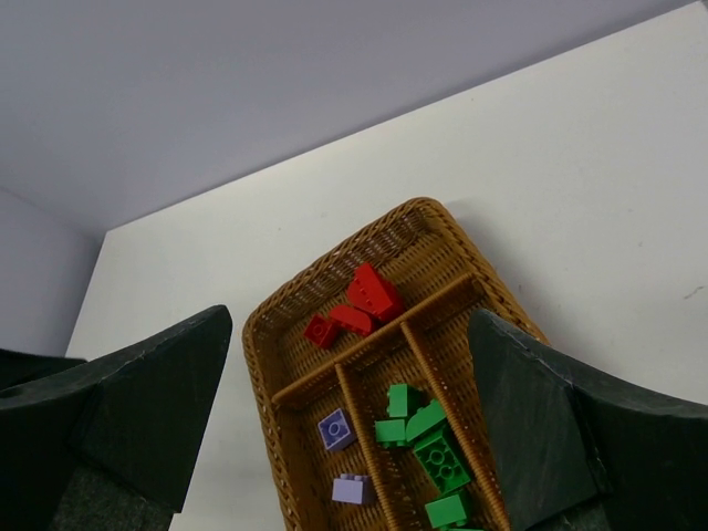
- Euclidean distance to the gripper's fingertips: which is smaller, that of the red lego at (321, 331) or that of the green lego at (436, 450)? Name the object.
- the green lego
- Farther from the gripper's fingertips: the small green brick at (450, 511) or the tray at (416, 243)?
- the tray
